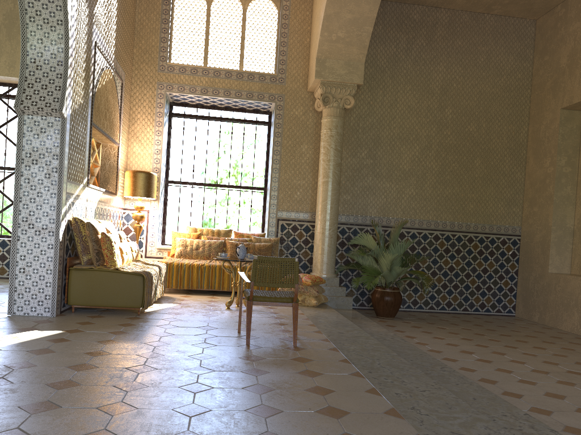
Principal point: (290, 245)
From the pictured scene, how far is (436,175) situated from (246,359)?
31.5ft

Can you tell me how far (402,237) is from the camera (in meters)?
13.7

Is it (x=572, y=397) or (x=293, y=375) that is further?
(x=572, y=397)

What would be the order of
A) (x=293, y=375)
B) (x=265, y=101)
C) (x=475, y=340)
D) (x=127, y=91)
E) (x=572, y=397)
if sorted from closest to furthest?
(x=293, y=375) → (x=572, y=397) → (x=475, y=340) → (x=127, y=91) → (x=265, y=101)

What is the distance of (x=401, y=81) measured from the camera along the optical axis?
536 inches

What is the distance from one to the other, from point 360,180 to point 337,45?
350 cm

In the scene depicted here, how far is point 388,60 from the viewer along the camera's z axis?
44.4 ft

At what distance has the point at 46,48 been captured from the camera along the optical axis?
303 inches

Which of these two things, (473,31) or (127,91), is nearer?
(127,91)

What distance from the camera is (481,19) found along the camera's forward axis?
45.4 ft

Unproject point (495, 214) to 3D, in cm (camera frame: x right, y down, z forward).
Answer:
(573, -86, 1405)

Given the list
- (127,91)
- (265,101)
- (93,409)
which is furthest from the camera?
(265,101)

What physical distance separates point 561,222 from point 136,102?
11.3 m

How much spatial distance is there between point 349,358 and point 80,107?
6192 mm

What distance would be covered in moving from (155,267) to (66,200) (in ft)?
7.31

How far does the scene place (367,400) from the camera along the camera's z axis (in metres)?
4.71

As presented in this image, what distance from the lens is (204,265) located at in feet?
38.6

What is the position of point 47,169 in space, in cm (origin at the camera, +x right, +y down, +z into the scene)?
(-375, -117, 776)

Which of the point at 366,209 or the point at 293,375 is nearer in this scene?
the point at 293,375

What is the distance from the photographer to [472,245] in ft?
45.9

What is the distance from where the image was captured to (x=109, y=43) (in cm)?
1024

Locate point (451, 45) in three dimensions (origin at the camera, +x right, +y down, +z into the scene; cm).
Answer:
(442, -548, 1375)

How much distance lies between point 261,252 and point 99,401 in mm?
8344
